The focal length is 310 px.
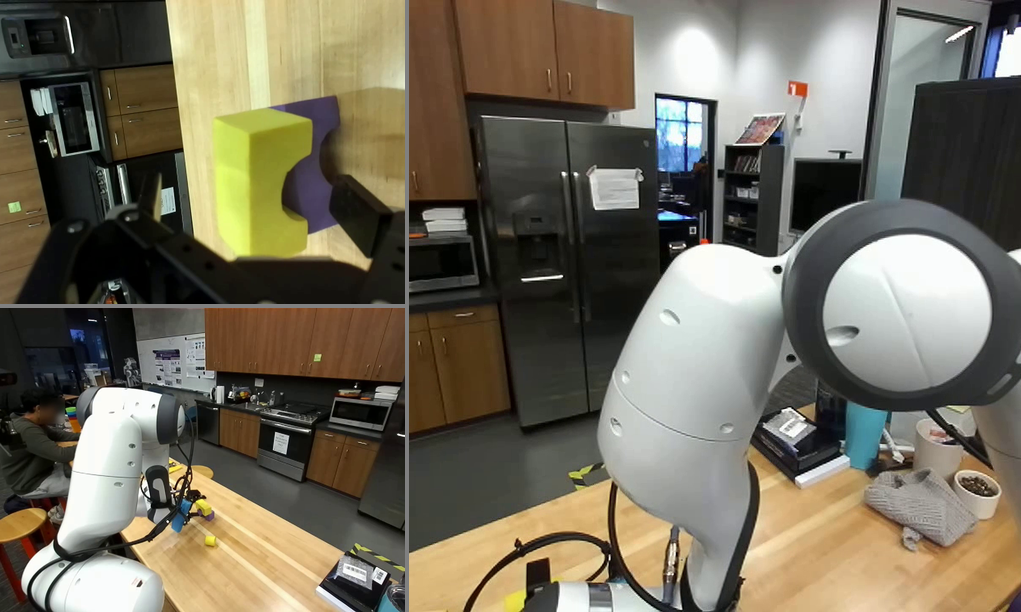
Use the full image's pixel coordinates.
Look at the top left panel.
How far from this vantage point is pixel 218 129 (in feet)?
0.56

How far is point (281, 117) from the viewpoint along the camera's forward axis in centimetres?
16.4

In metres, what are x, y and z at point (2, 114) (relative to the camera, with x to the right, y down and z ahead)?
(-1.497, -0.280, 2.261)

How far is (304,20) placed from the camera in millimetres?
201

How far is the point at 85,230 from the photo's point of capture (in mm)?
102

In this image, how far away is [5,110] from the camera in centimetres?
226.2

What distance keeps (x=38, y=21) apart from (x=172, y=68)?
98.2 cm

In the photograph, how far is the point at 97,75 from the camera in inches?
87.49

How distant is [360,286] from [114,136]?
94.48 inches

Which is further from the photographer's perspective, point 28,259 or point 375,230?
point 28,259

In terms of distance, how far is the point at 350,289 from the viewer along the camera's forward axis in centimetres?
8.4

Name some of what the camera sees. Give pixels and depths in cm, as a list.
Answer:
- yellow block [263,181]: 15.8 cm
- purple block [312,181]: 18.2 cm

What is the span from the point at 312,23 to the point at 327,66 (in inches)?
1.15

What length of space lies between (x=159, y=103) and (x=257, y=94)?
2.28 m

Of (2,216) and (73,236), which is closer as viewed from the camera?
(73,236)

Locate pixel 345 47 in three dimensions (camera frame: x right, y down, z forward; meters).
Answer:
(0.080, -0.059, 0.178)

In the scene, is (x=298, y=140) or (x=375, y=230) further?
(x=298, y=140)

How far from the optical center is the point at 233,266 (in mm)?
84
